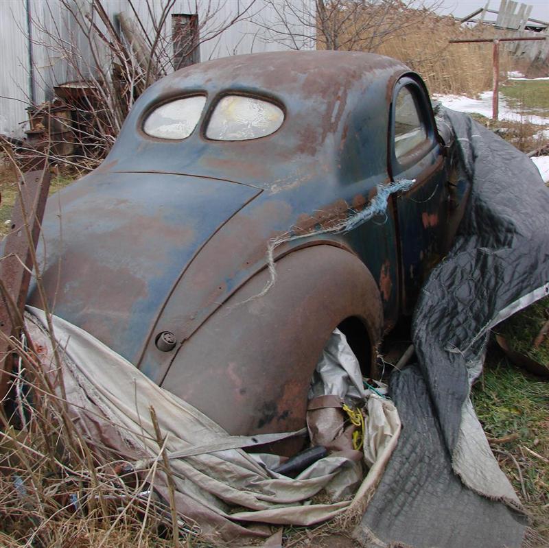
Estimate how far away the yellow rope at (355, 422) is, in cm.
266.2
